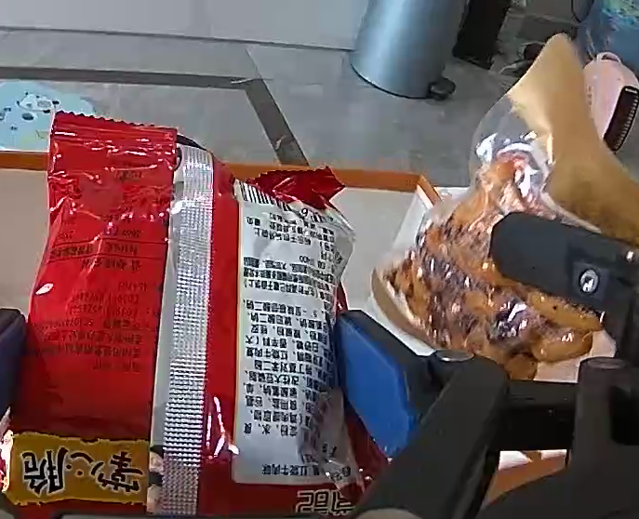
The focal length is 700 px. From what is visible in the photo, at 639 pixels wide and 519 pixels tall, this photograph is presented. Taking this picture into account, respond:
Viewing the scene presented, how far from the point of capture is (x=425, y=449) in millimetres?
82

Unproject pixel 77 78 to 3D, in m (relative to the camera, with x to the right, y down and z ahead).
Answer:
(-0.527, -0.394, 1.421)

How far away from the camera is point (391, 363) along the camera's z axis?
12.0cm

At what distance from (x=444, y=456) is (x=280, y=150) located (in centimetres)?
136.6

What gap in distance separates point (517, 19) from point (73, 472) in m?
2.21

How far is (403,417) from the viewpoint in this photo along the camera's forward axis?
11.3cm

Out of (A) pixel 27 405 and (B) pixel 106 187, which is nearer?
(A) pixel 27 405

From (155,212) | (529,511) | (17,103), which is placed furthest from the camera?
(17,103)

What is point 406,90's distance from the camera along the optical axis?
174.9cm

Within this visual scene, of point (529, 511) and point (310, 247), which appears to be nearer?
point (529, 511)

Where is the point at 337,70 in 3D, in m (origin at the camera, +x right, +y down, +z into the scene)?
(0.053, -0.487, 1.761)

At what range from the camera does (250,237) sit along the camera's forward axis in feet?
0.48

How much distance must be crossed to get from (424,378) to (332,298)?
0.04 metres

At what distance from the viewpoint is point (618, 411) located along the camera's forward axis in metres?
0.09

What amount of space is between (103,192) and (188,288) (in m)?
0.03

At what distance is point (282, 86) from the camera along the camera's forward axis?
1.63 metres

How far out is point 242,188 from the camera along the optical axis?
0.16 m

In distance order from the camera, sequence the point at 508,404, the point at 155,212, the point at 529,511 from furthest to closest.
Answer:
the point at 155,212, the point at 508,404, the point at 529,511

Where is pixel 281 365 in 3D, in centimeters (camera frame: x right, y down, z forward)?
(-0.7, 2.1, 13.5)

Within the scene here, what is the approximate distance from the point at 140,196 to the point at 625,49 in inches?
97.55

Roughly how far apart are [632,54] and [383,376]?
8.192ft

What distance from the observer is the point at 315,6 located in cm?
172.6

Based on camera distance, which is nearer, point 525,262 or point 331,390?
point 331,390
